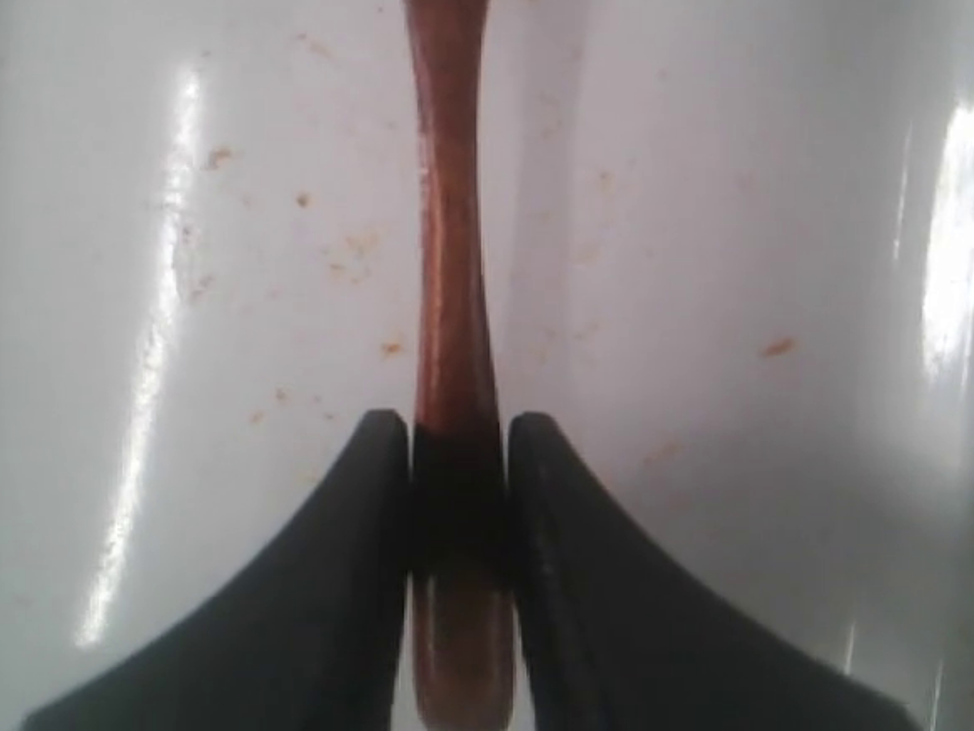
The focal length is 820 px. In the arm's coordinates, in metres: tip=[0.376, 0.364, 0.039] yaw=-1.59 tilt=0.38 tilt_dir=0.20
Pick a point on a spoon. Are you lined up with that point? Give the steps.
Spoon: at (451, 228)
Spot straight below the gripper: (448, 512)
Error right in the image ≈ 0.000 m
Error up in the image ≈ 0.040 m
Image right, in the arm's axes = (cos(yaw), sin(yaw)) = (cos(-1.59), sin(-1.59)) = (-0.019, -1.000)
Image up, in the arm's axes = (-sin(yaw), cos(yaw)) = (1.000, -0.019)
Move = error right × image right + error up × image up = 0.000 × (-0.019, -1.000) + 0.040 × (1.000, -0.019) = (0.040, -0.001) m
Goal = tip + move = (0.376, 0.364) + (0.040, -0.001) = (0.416, 0.363) m
Distance to move = √(0.040² + (-0.001)²) = 0.040 m
Lined up (within 0.02 m)? 0.040 ≥ 0.02, so no
